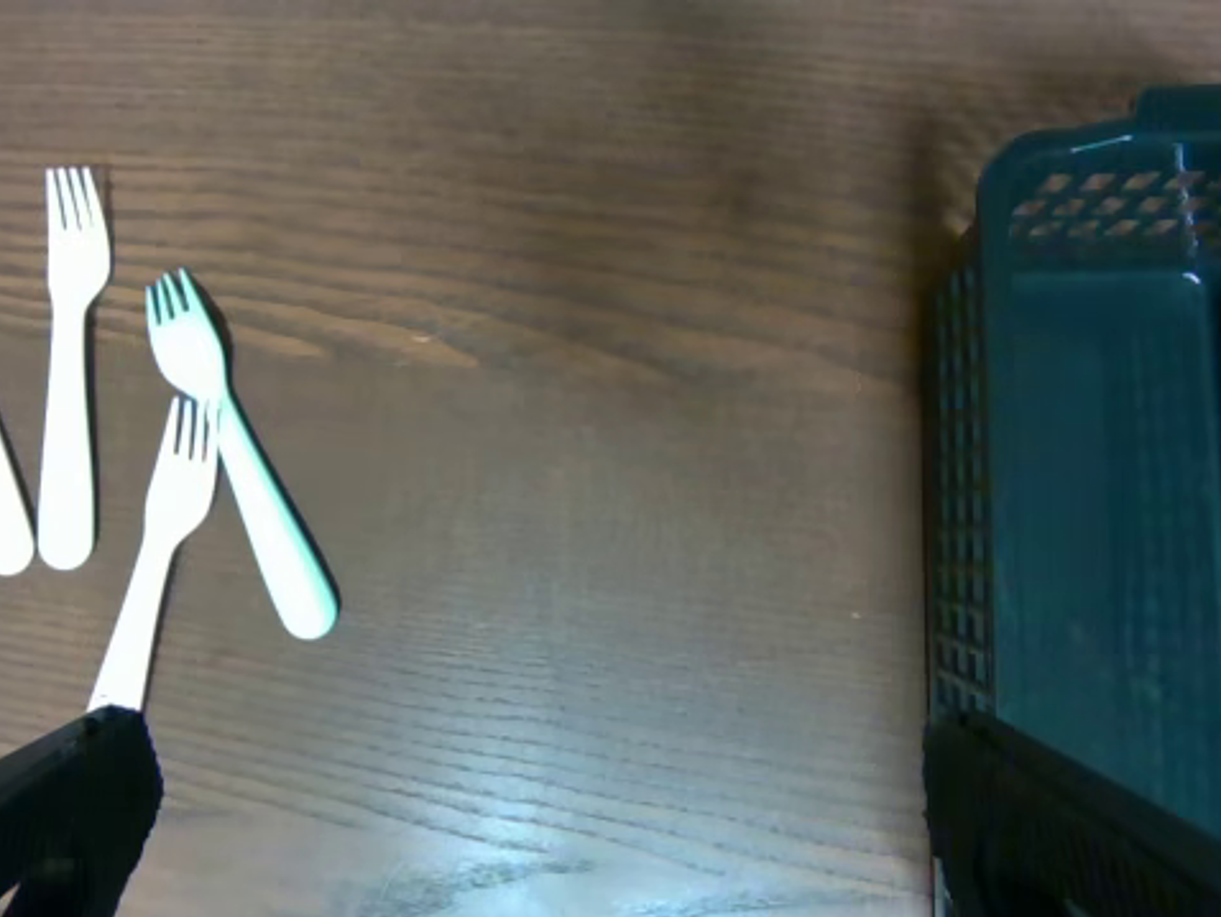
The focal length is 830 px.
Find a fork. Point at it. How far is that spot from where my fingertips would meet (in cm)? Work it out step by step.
Where the fingertips would meet: at (520, 756), depth ≈ 9.5 cm
Fork: at (77, 233), depth ≈ 34.6 cm
Ahead = object depth - fingertip depth = 34.6 - 9.5 = 25.1 cm
Right of the fingertips ≈ -18.9 cm
Down from the fingertips ≈ -13.0 cm
Total distance = √(ahead² + right² + down²) = √(25.1² + (-18.9)² + (-13.0)²) = 34.0 cm
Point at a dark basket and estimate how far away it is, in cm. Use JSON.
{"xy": [1132, 346], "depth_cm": 30.0}
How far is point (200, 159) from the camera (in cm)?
34.5
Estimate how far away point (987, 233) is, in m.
0.228
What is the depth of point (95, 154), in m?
0.350
